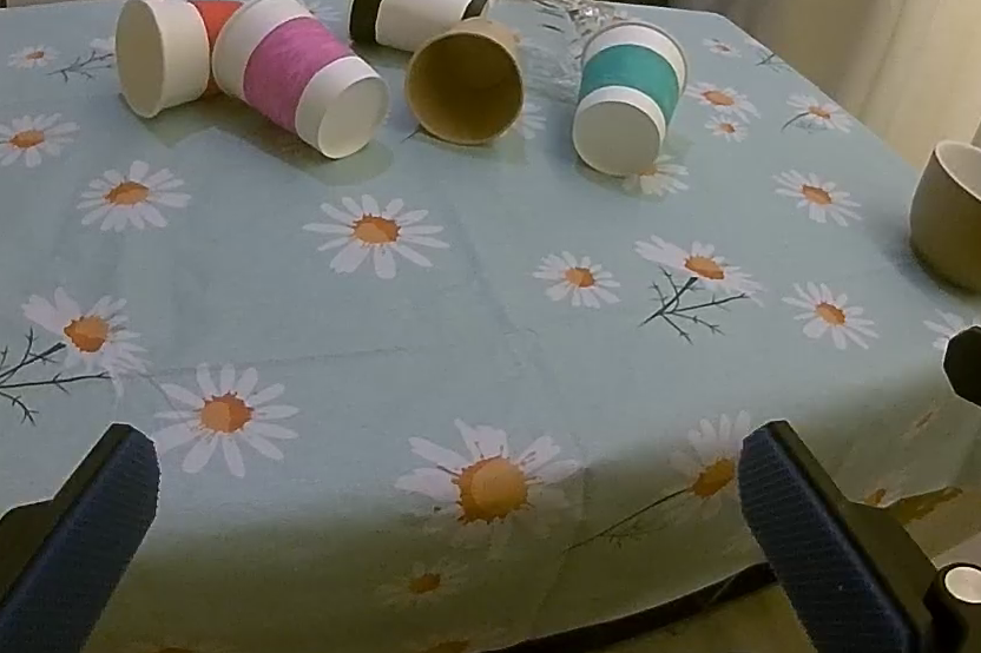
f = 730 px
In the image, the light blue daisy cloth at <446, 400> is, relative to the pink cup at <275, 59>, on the right.
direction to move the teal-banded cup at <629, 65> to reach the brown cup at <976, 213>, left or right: right
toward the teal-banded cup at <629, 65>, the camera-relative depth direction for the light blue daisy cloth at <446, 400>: farther
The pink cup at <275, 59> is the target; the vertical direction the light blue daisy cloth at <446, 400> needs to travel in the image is up.
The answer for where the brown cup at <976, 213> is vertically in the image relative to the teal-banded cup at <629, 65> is down.
